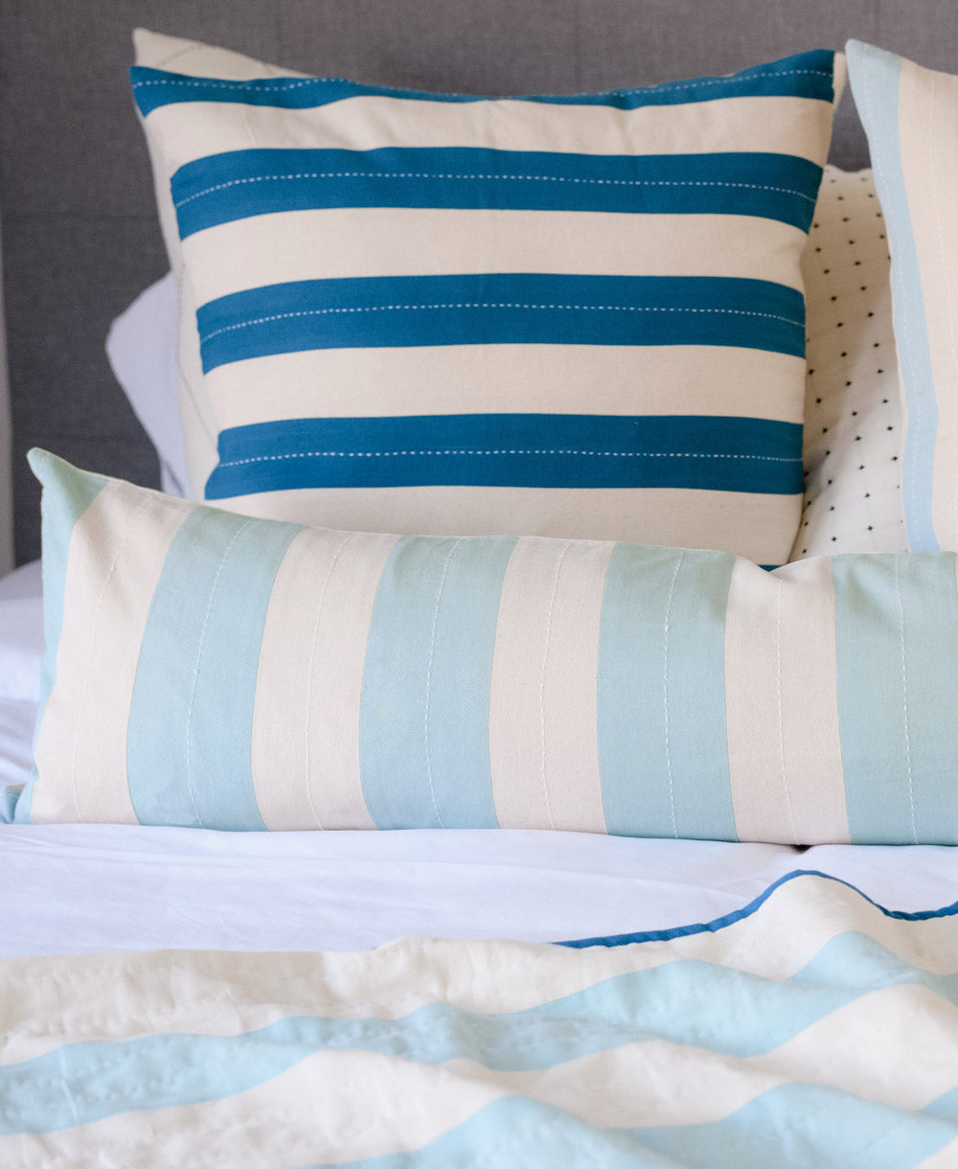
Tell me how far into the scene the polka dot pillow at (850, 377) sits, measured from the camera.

1.388 metres, roughly.

